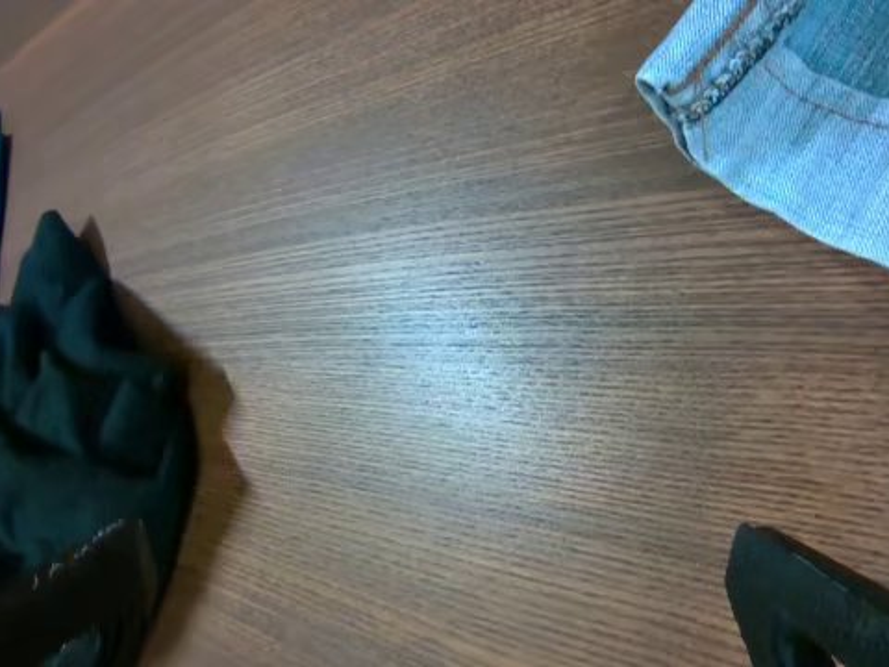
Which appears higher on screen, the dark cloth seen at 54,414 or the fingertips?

the dark cloth seen at 54,414

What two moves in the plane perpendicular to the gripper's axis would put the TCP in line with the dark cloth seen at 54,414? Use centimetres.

left: 20.9 / down: 9.7

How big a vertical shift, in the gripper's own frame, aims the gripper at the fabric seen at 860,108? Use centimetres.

up: 6.1

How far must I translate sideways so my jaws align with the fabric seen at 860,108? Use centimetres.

right: 9.3

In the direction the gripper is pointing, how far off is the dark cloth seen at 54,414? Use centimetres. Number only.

19.1

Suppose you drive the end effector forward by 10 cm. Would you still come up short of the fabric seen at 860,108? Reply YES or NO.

NO

